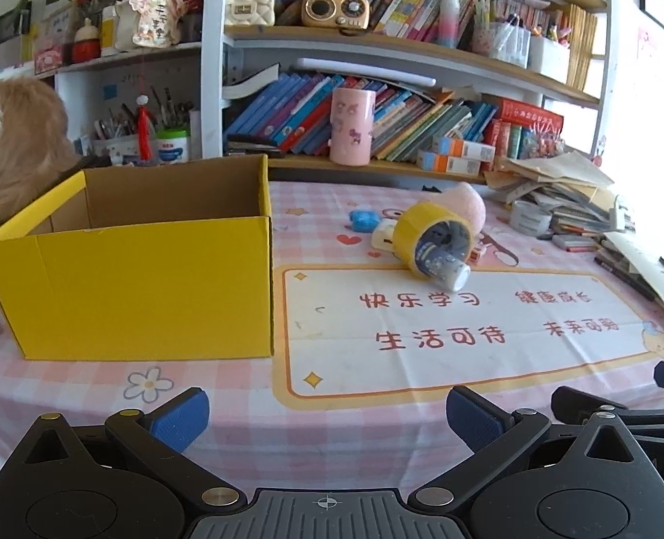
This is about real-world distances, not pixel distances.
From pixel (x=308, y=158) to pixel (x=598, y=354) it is 66.0 centimeters.
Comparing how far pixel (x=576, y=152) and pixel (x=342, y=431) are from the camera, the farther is pixel (x=576, y=152).
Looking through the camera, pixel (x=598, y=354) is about 31.0 centimeters away.
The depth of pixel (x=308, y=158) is 77.2 centimeters.
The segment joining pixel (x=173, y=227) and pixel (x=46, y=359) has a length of 18.3 centimeters.
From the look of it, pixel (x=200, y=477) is 6.1 centimeters from the camera.
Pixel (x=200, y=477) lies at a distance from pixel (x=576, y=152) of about 100.2 centimeters.
